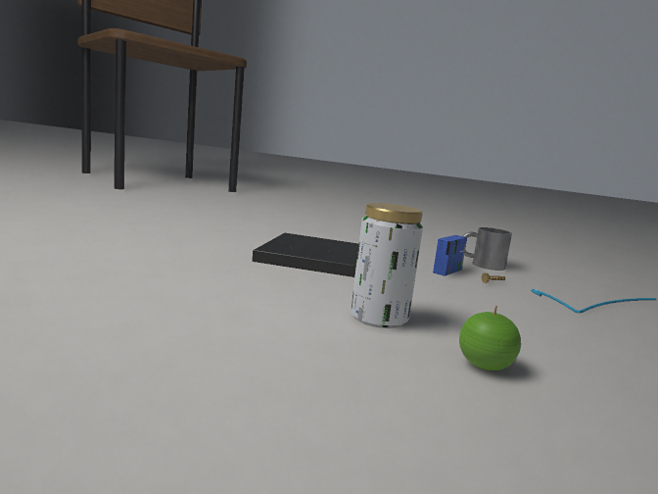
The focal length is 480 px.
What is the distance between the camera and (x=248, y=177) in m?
2.339

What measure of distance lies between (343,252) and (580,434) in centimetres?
56.0

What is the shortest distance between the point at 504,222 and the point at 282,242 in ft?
3.712

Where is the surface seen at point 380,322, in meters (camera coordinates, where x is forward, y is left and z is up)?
(0.601, -0.065, -0.096)

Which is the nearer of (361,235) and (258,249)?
(361,235)

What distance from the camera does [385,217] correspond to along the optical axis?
57.7 centimetres

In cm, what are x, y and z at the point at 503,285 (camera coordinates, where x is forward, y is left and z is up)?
(87.3, -32.8, -7.3)

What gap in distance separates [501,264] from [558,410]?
57.6cm

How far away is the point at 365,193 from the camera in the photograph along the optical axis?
2.252 meters

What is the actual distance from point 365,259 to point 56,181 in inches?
50.87

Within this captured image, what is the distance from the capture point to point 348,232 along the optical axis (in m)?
1.226

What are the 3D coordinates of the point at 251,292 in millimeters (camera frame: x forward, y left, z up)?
(694, 110, -65)

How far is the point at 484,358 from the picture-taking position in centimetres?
49.2

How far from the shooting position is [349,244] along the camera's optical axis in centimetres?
98.2

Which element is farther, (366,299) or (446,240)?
(446,240)

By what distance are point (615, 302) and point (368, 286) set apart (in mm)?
529

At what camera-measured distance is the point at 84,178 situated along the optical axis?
1660mm

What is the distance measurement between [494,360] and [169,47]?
1408mm

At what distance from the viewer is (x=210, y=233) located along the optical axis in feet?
3.420

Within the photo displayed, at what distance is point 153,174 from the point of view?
6.567ft
